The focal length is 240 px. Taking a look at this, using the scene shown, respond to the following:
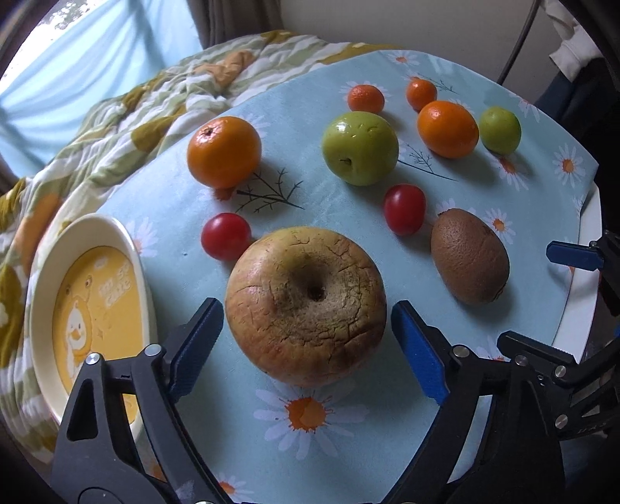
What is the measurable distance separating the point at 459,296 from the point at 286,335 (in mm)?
111

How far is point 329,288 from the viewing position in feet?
0.295

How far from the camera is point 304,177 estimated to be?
0.598 ft

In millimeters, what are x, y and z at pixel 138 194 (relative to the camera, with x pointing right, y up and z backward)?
(-169, 43, -191)

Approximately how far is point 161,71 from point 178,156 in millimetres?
984

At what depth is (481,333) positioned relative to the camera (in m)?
0.120

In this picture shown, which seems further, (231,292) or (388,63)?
(388,63)

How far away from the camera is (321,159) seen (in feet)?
0.624

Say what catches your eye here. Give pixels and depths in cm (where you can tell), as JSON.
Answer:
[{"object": "wrinkled brown apple", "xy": [306, 306], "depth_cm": 8.4}, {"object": "yellow duck bowl", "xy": [89, 322]}, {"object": "flowered quilt", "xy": [163, 101], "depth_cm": 61.2}, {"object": "daisy tablecloth", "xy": [349, 427], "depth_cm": 10.5}]

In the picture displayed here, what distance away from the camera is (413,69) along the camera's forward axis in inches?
10.72

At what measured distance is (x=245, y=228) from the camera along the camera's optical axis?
145 mm

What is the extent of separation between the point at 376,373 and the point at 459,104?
31.8 centimetres

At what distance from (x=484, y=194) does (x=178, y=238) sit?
0.259 m

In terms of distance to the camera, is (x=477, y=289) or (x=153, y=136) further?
(x=153, y=136)

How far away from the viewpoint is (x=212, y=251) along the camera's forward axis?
140 millimetres

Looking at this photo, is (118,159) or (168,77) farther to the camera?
(168,77)

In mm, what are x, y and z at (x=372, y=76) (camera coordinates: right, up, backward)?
(86, 214, -256)

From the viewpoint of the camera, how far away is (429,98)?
7.71 inches
